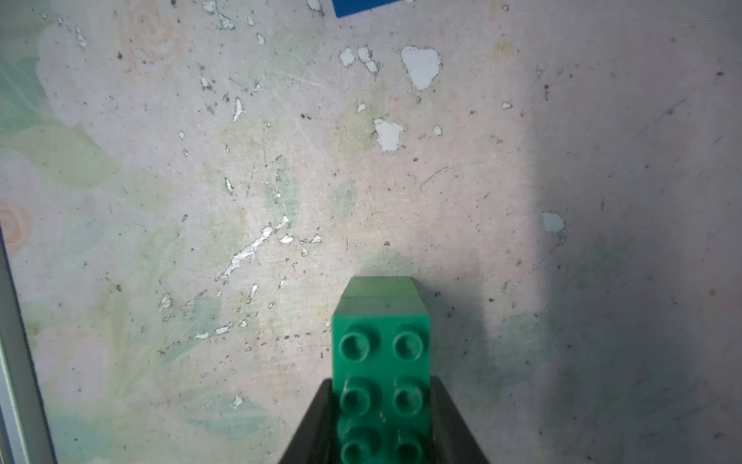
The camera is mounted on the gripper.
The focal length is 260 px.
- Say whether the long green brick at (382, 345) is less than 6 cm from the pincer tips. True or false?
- true
